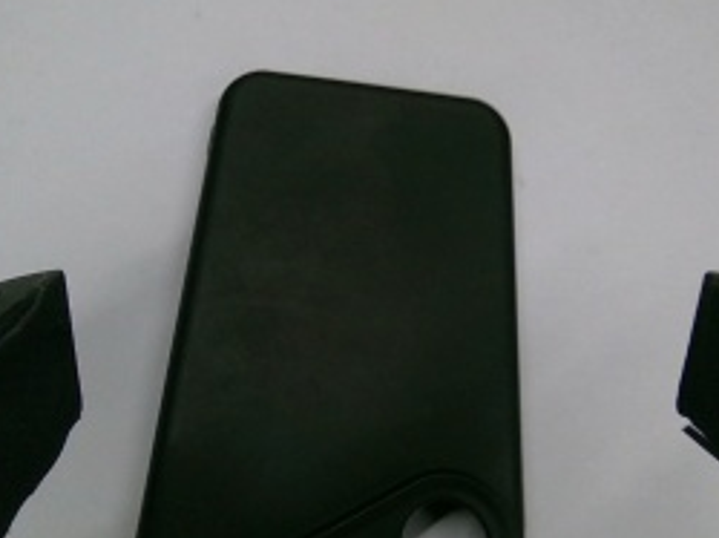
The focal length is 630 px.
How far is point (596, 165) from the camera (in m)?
0.177
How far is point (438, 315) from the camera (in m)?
0.144
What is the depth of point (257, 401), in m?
0.132
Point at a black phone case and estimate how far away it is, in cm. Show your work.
Location: (337, 424)
Edges: (173, 355), (516, 355)
Span in pixels = 516 - 173 = 343 px
Physical span ≈ 7.6 cm
Depth = focal length × physical span / span in pixels = 630 × 7.6 / 343 = 14.0 cm
